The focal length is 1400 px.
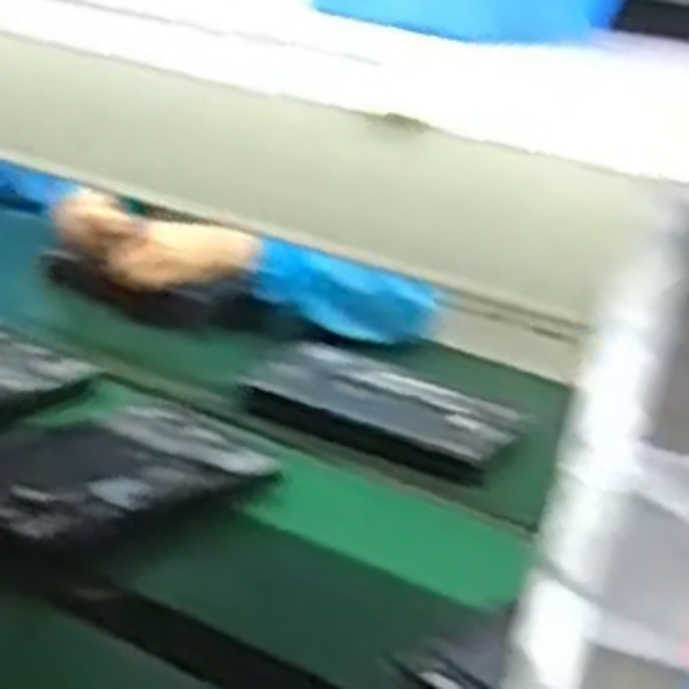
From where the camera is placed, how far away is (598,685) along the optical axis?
41.8cm

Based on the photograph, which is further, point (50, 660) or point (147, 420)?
point (147, 420)

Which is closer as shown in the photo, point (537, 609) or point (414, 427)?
point (537, 609)

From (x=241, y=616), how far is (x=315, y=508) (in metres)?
0.215

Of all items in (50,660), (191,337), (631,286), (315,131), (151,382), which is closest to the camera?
(631,286)

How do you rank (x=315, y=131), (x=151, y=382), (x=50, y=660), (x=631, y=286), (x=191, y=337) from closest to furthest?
(x=631, y=286)
(x=315, y=131)
(x=50, y=660)
(x=151, y=382)
(x=191, y=337)

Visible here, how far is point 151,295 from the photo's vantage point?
5.674ft

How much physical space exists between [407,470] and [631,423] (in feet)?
3.347

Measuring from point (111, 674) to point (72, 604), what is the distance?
108mm

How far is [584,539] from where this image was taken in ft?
1.344

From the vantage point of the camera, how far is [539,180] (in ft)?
1.355

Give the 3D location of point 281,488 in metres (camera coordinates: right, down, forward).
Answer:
(-0.058, 0.130, 1.287)

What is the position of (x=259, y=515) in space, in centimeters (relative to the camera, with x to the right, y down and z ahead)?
(-7.5, 14.8, 123.9)

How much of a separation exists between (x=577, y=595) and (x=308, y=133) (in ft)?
0.537

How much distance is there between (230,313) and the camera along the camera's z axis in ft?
5.657

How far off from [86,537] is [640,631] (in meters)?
0.770

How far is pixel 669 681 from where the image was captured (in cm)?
41.6

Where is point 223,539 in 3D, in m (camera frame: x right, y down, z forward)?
(-0.101, 0.162, 1.179)

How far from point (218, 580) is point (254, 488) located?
16.7 centimetres

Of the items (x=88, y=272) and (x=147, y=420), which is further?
(x=88, y=272)

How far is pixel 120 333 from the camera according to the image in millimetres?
1726

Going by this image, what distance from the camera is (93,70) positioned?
0.484 meters

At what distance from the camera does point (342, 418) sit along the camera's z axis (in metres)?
1.454
